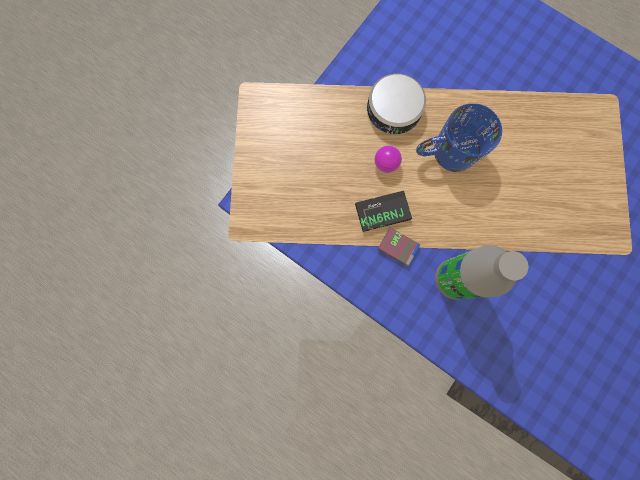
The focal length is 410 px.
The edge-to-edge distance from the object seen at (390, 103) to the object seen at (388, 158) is 27 millimeters.
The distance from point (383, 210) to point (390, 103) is 158 millimeters.
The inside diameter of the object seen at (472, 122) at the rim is 73 millimeters.
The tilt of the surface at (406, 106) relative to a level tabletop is 0 deg.
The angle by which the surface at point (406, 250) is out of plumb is 90 deg.
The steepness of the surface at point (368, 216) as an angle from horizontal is 0 deg.
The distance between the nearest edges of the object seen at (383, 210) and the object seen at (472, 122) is 55 millimeters.
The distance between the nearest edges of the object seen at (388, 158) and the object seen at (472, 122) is 21 millimeters.
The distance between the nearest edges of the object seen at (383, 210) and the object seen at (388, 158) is 30 millimeters.
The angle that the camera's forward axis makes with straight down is 10 deg.
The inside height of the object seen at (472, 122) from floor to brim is 72 millimeters.
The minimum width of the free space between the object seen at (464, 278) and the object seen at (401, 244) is 39 millimeters.
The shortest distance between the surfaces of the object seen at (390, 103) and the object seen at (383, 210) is 91 millimeters.
